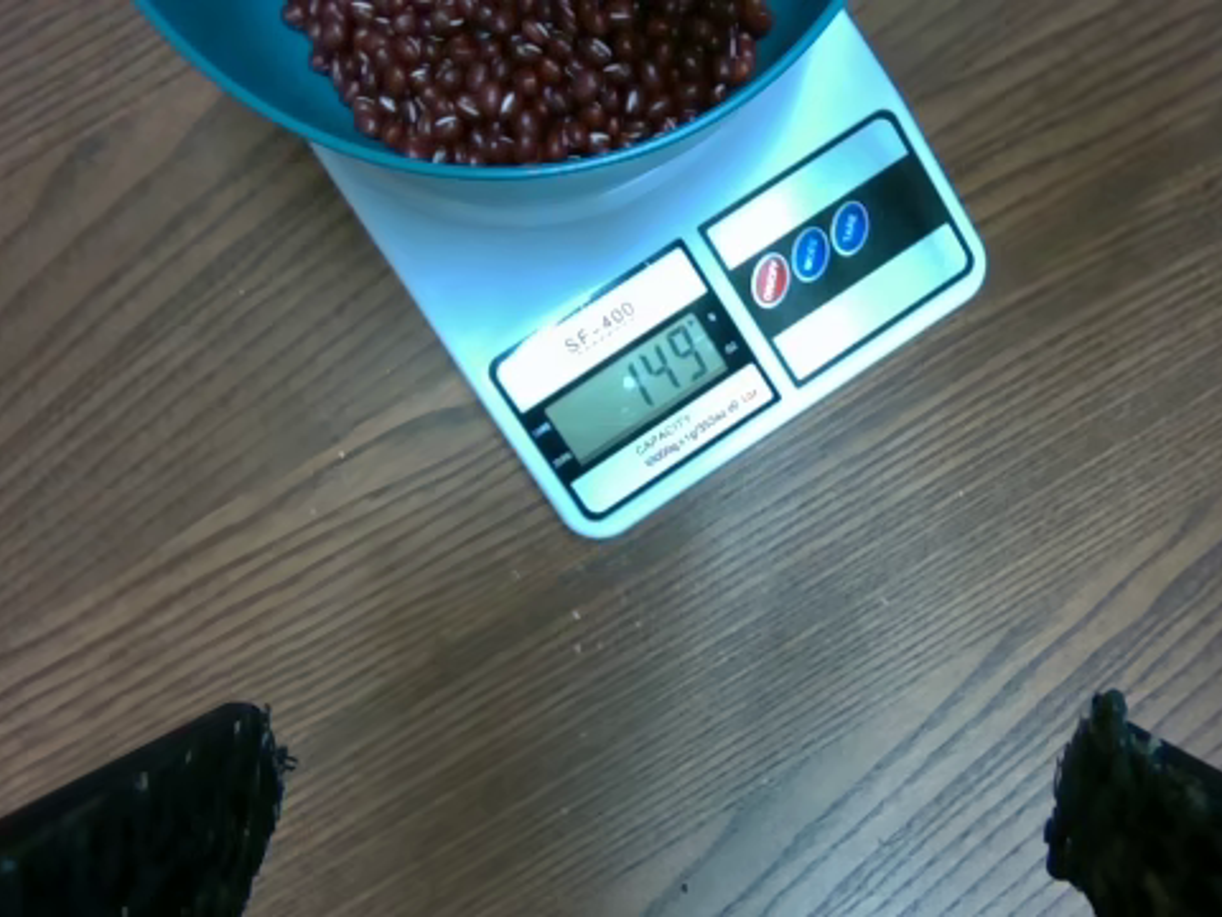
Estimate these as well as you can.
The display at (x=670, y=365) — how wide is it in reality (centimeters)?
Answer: 2.0
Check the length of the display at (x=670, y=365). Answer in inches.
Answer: 2.0
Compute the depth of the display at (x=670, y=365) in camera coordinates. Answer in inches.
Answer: 9.7
